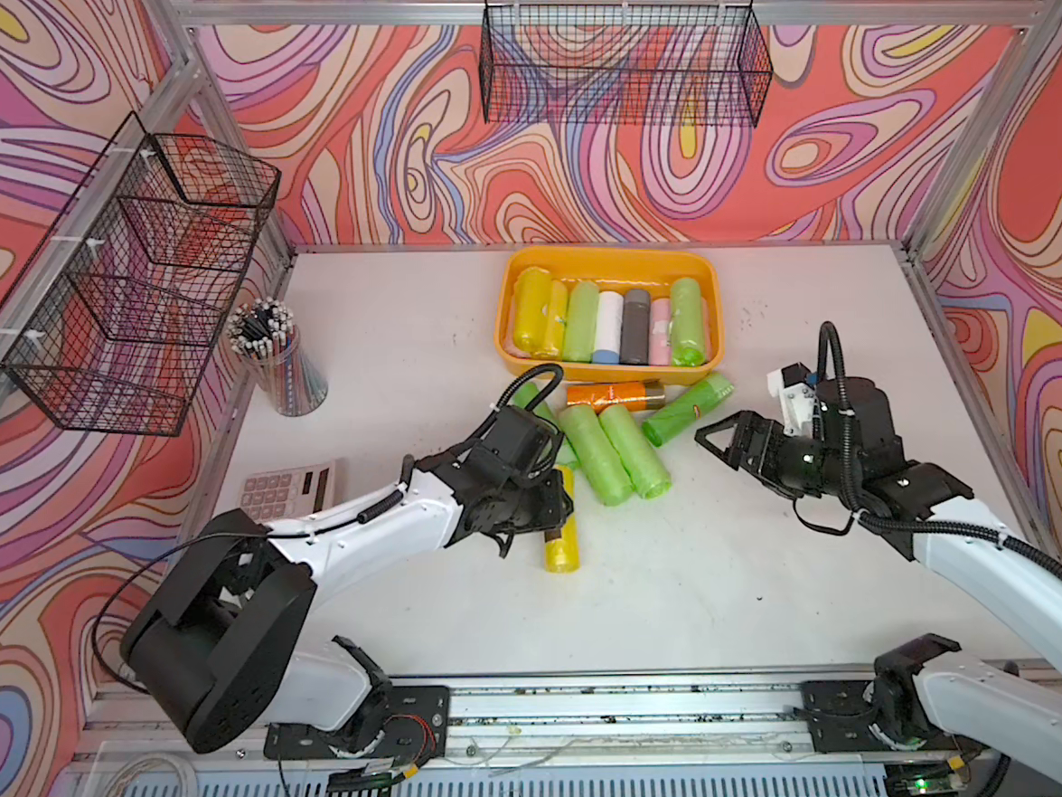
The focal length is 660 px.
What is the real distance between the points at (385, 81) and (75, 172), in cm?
42.9
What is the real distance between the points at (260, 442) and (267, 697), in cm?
58.9
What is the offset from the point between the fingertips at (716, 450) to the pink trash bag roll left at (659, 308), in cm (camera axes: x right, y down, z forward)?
-3.9, -17.7, 24.4
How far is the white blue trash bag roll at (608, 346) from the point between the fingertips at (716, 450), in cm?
26.4
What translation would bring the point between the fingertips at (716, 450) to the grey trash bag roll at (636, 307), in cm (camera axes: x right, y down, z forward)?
-7.4, -18.0, 26.1
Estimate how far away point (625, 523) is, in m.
0.898
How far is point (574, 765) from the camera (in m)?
0.722
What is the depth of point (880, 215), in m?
1.224
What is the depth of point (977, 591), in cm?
53.5
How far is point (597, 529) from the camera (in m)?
0.897
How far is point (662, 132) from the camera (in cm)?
109.1
